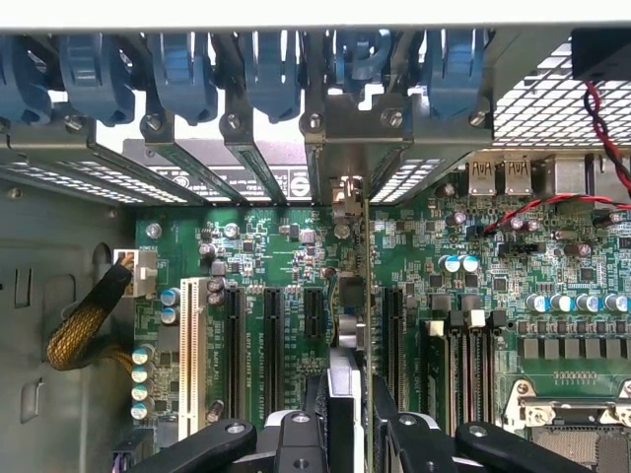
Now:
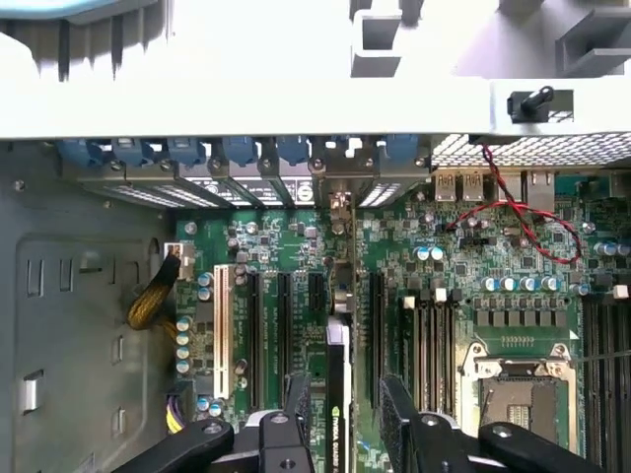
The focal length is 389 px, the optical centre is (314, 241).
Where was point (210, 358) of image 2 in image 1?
[176, 399]
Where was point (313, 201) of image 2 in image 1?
[309, 196]
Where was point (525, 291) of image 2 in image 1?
[584, 312]
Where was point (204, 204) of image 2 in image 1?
[167, 198]
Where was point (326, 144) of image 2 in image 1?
[329, 91]
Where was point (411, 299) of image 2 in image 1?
[439, 323]
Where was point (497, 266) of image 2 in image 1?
[547, 280]
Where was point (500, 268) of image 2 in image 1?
[550, 282]
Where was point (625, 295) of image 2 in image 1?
out of view
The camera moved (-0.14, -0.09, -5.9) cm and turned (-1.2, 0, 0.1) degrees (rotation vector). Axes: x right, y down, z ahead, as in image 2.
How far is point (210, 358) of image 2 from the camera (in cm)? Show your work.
Match in image 1: (176, 399)
Lens distortion: small
With the camera's turn undone = (176, 399) rotated by (1.2, 0, -0.1) degrees = (177, 390)
Disparity in x = 177 - 210 = -33 px
Pixels from centre = 177 - 314 = -137 px
Depth = (focal length * move right - pixels from centre * move ahead) / disparity = (389 * (-0.14) - (-137) * (-5.9)) / (-33) = (-54.46 - 808.3) / (-33) = -862.76 / (-33) = 26.1 cm
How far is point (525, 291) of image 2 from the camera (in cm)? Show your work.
Match in image 1: (584, 312)
Lens distortion: small
With the camera's turn undone = (584, 312) rotated by (1.2, 0, -0.1) degrees = (583, 303)
Disparity in x = 583 - 525 = 58 px
Pixels from centre = 583 - 314 = 269 px
Depth = (focal length * move right - pixels from centre * move ahead) / disparity = (389 * (-0.14) - 269 * (-5.9)) / 58 = (-54.46 - (-1587.1)) / 58 = 1532.64 / 58 = 26.4 cm
